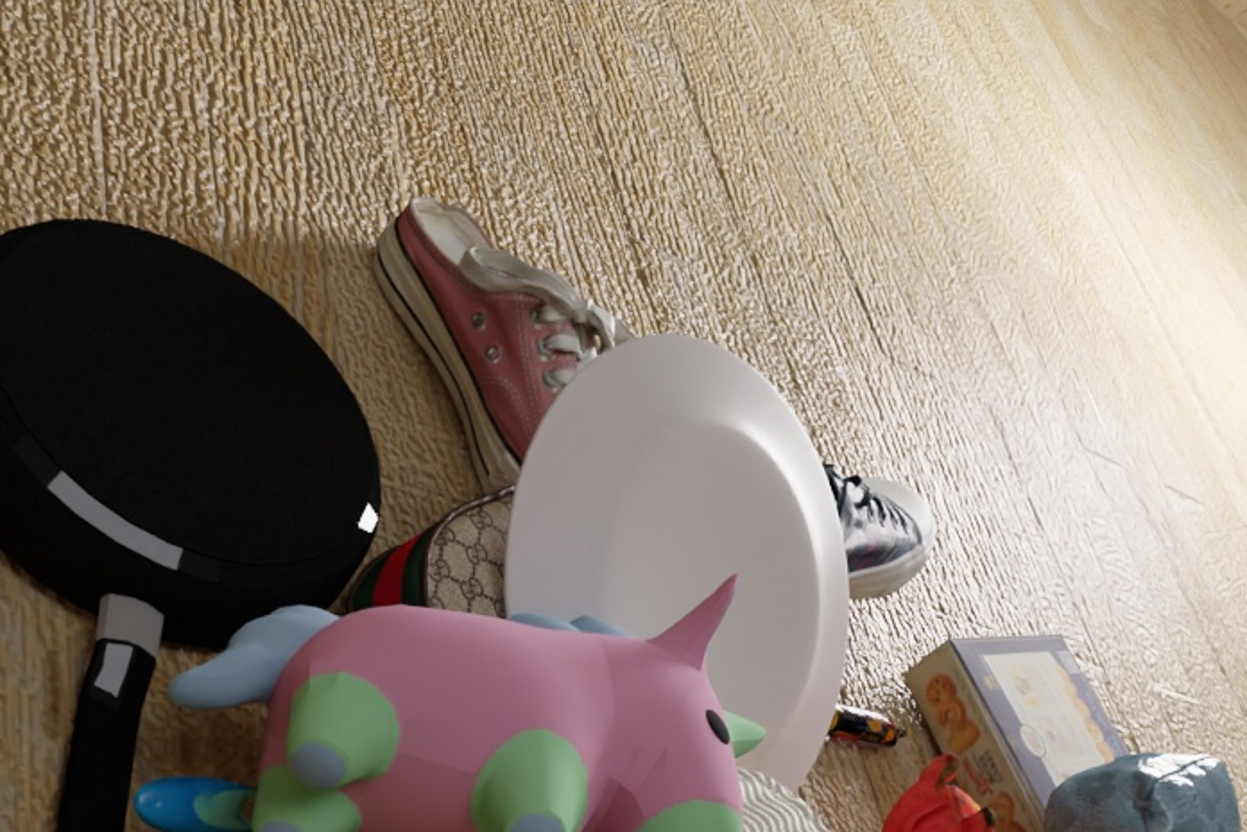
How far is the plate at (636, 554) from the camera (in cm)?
76.5
